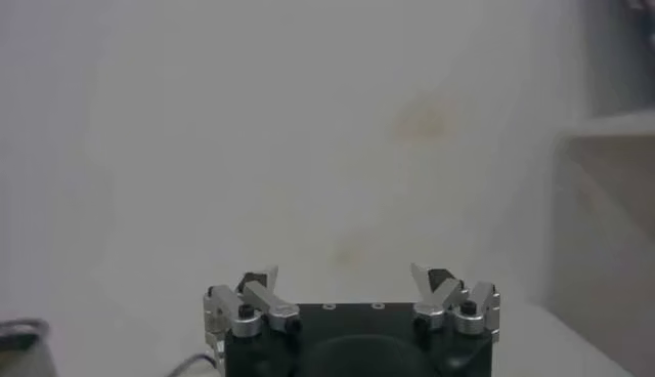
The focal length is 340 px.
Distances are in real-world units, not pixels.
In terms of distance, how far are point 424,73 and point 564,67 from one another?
20.7 cm

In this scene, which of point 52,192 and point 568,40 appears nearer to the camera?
point 568,40

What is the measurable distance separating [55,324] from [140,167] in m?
0.310

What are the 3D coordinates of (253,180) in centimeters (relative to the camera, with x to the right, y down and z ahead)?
(-12.0, -2.2, 52.7)

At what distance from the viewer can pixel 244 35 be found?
0.506 m

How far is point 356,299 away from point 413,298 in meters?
0.092

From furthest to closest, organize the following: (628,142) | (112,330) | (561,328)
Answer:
1. (112,330)
2. (628,142)
3. (561,328)

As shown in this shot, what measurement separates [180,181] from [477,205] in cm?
46.6

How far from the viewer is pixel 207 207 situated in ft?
1.752

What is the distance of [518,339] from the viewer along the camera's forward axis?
45.3cm

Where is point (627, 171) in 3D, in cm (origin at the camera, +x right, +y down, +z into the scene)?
(45.2, -3.5, 50.6)

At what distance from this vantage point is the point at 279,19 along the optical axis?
502mm

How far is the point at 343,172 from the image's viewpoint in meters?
0.521

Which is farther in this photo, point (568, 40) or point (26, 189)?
point (26, 189)

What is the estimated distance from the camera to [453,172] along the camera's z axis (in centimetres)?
51.7

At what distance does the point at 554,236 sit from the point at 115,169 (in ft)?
2.299

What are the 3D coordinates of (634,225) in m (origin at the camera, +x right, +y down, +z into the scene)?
(0.469, 0.048, 0.515)

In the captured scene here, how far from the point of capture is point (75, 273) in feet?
1.822

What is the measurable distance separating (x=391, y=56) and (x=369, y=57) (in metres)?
0.032

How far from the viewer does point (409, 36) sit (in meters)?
0.497

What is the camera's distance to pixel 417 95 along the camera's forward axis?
0.506 metres

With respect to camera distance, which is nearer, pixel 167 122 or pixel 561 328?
pixel 561 328

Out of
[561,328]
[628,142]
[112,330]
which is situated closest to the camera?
[561,328]
